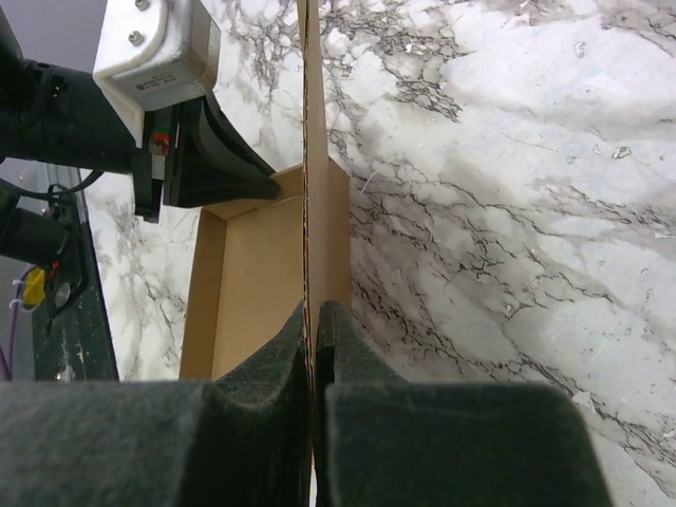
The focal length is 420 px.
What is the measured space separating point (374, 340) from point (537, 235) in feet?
0.382

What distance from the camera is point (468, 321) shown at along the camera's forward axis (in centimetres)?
24.1

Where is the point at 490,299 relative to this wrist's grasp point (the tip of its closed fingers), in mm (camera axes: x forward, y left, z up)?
(89, -93, -7)

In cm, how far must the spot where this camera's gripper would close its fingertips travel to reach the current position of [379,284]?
13.4

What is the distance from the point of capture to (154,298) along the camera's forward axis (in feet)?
1.341

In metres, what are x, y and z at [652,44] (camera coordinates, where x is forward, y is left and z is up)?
(0.235, -0.178, 0.120)

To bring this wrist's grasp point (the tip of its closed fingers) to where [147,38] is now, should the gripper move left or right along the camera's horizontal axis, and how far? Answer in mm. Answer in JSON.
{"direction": "left", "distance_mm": 71}

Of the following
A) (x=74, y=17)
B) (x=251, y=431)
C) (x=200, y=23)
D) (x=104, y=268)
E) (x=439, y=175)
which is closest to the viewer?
(x=251, y=431)

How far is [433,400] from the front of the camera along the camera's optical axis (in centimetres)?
3.3

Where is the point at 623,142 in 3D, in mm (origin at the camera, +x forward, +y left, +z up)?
(226, -156, 62)

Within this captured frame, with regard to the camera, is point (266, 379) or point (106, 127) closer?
point (266, 379)

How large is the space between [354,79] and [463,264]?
0.649 feet

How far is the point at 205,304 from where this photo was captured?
13.23 inches

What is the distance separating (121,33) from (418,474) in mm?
204

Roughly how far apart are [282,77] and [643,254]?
34.3cm

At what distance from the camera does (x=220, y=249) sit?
0.360 m

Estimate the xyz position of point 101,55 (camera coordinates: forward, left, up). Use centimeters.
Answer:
(17.4, 10.1, 8.5)

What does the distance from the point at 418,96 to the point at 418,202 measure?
0.089m

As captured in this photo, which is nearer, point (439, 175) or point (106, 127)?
point (106, 127)

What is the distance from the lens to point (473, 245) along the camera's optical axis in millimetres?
253

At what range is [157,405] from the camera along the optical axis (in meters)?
0.033

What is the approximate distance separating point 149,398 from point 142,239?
1.546 feet

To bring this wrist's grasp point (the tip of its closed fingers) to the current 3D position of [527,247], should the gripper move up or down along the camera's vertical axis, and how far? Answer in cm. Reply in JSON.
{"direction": "up", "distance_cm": 2.3}

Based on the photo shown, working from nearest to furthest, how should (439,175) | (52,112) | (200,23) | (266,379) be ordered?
1. (266,379)
2. (200,23)
3. (52,112)
4. (439,175)

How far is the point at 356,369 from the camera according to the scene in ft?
0.275

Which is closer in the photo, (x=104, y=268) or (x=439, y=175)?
(x=439, y=175)

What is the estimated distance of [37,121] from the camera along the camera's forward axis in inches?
8.69
